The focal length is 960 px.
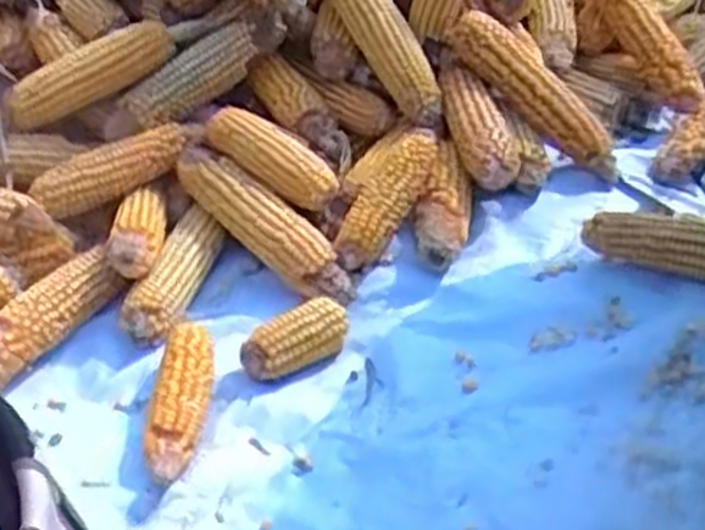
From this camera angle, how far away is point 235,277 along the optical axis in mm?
866

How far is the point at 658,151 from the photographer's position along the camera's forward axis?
3.017 ft

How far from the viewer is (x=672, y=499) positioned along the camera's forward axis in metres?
0.611

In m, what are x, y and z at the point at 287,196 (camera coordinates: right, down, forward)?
(-0.058, -0.060, 0.849)

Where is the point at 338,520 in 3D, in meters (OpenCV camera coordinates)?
(-0.009, 0.175, 0.667)

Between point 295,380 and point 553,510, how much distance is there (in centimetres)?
23.8

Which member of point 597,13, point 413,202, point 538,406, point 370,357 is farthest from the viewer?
point 597,13

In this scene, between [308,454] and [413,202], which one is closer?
[308,454]

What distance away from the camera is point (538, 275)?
79.9 centimetres

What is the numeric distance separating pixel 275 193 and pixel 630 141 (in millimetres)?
362

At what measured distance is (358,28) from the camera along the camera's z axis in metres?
0.885

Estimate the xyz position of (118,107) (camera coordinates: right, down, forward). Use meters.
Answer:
(-0.217, -0.147, 0.896)

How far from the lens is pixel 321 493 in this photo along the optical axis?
69.3 centimetres

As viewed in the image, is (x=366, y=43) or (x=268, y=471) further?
(x=366, y=43)

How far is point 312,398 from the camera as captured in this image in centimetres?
75.0

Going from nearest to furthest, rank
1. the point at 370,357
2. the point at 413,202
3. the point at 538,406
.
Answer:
the point at 538,406 → the point at 370,357 → the point at 413,202

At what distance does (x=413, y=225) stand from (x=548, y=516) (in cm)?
31.2

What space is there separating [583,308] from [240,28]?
1.287 feet

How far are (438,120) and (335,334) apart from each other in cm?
24.4

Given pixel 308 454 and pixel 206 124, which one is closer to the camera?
pixel 308 454

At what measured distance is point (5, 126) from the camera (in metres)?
0.872

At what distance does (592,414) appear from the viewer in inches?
27.06

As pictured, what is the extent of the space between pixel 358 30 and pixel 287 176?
0.159 meters
